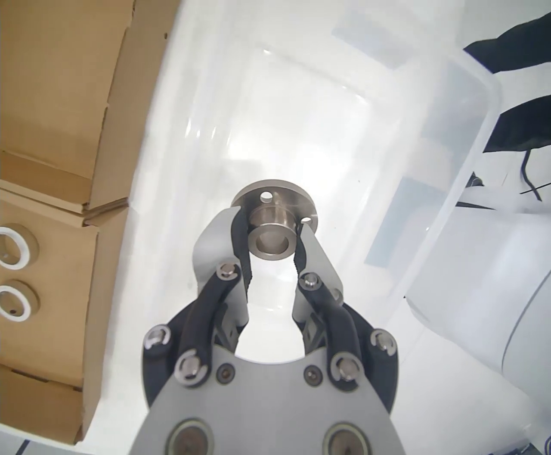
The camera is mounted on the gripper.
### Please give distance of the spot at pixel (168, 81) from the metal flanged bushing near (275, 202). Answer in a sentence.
The spot at pixel (168, 81) and the metal flanged bushing near (275, 202) sit about 168 mm from each other.

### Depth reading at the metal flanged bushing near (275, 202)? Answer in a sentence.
Looking through the camera, the metal flanged bushing near (275, 202) is about 123 mm away.

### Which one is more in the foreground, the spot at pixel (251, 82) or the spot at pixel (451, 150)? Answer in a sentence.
Of the spot at pixel (251, 82) and the spot at pixel (451, 150), the lower depth value goes to the spot at pixel (251, 82).

